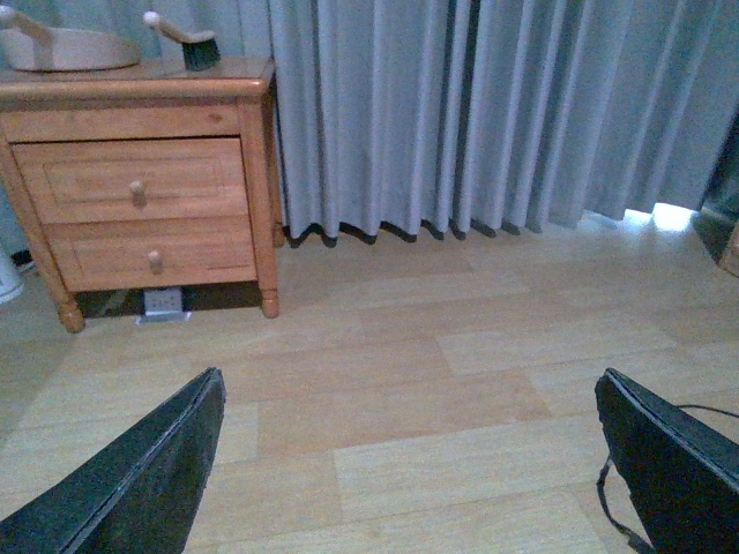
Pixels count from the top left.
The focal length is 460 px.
Comparing the point at (296, 360) and the point at (262, 510), the more distant object is the point at (296, 360).
Along the camera's viewing axis, the point at (595, 317) is 42 in out.
Looking through the camera, the point at (253, 484) is about 28 in away.
From the camera's viewpoint, the farther of the point at (562, 275) and the point at (59, 339) is the point at (562, 275).
Going straight from the point at (626, 74) to the point at (595, 317) covers 26 in.
